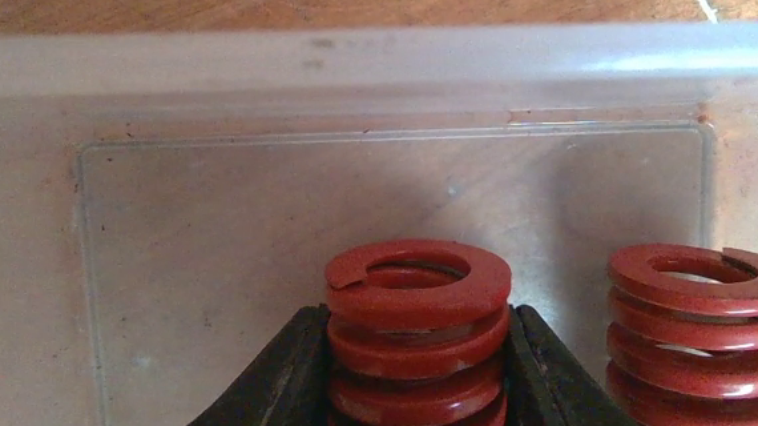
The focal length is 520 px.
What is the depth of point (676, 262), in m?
0.095
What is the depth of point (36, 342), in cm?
10.1
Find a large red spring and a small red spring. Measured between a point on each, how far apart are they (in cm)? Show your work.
Large red spring: at (704, 333), depth ≈ 7.6 cm
Small red spring: at (418, 328), depth ≈ 7.3 cm
Offset across the image ≈ 4.3 cm
Depth offset = 7.6 − 7.3 = 0.3 cm
Straight-line distance = √(offset across the image² + depth offset²) = √(4.3² + 0.3²) = 4.3 cm
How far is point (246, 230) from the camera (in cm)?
10.0
